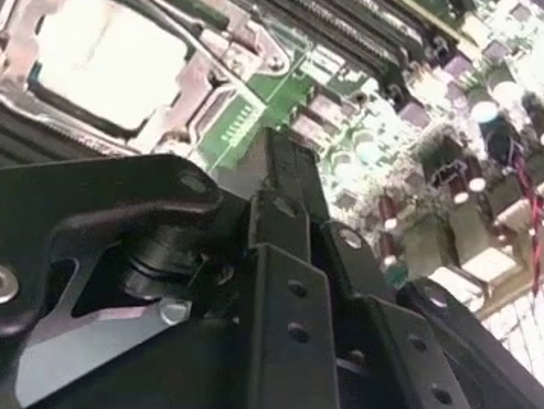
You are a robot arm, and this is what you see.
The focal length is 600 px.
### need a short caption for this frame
Black gripper over a computer motherboard

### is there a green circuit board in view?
Yes, a green circuit board is visible behind the gripper.

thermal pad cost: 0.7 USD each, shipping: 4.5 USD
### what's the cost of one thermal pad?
Each thermal pad costs 0.7 USD.

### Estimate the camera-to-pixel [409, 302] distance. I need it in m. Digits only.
0.116

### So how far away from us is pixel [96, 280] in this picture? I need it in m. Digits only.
0.104

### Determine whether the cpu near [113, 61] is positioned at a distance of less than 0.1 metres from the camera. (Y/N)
N

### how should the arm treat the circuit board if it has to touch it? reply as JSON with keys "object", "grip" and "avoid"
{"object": "circuit board", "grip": "light, by the edges only", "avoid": "pressing on components or pins, and static discharge"}

